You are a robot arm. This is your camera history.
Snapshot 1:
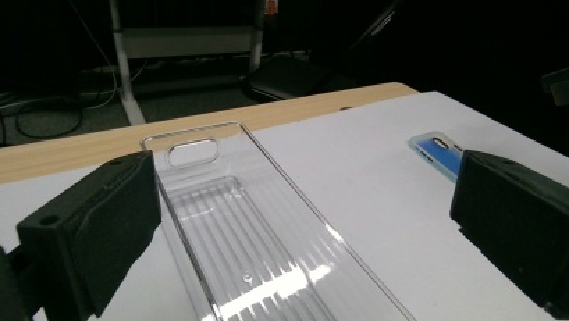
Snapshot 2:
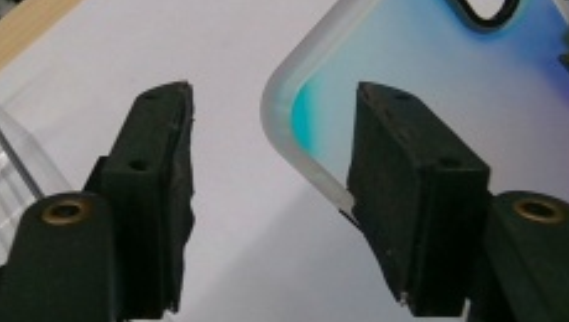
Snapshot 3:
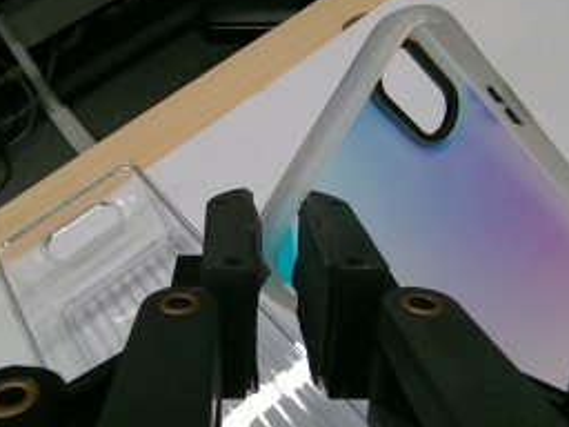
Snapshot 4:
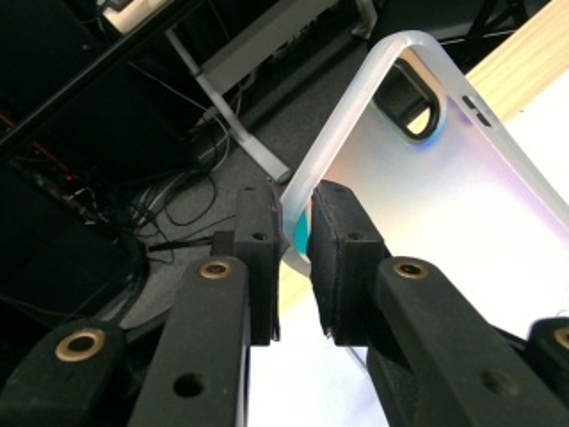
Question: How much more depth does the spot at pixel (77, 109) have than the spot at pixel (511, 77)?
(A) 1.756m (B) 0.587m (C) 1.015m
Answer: (C) 1.015m

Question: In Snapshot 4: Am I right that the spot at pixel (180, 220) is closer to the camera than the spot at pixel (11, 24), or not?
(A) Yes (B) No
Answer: (B) No

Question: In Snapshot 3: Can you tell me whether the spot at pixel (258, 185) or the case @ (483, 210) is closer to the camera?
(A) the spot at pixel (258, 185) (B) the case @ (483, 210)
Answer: (B) the case @ (483, 210)

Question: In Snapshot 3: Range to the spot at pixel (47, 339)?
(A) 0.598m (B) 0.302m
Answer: (B) 0.302m

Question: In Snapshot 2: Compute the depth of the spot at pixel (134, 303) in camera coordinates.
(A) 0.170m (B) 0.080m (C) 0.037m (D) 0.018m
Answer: (B) 0.080m

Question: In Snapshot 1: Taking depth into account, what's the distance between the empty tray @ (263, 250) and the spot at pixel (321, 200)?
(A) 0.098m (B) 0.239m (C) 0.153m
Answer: (A) 0.098m

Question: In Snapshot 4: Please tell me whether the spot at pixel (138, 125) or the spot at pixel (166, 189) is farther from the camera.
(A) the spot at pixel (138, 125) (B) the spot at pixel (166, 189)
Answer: (B) the spot at pixel (166, 189)

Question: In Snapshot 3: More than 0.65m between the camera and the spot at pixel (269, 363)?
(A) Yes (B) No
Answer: (B) No

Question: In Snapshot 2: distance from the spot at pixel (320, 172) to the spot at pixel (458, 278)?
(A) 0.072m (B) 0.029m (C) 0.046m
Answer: (C) 0.046m

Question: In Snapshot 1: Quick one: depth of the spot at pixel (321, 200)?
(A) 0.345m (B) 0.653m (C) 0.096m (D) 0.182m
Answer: (A) 0.345m

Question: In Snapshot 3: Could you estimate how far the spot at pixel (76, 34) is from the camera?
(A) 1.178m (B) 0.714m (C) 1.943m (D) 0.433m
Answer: (C) 1.943m

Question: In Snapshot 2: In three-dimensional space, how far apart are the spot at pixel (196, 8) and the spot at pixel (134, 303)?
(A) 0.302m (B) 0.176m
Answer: (A) 0.302m

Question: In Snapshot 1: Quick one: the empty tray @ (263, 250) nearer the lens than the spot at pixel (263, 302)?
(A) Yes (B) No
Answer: (B) No

